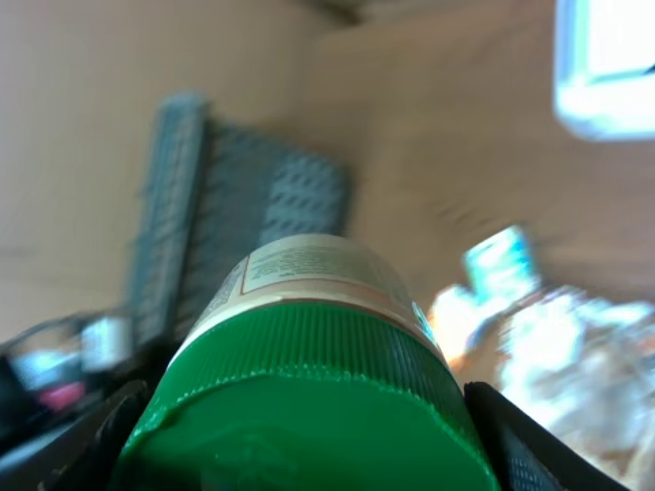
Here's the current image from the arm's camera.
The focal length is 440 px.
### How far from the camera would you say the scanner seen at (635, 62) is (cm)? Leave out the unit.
31.9

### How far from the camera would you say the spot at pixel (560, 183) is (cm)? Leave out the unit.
42.5

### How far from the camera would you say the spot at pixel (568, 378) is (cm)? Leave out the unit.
35.9

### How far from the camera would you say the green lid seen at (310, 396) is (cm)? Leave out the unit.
6.6

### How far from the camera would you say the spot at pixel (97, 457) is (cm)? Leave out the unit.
6.7

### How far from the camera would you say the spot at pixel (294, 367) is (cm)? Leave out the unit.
6.6

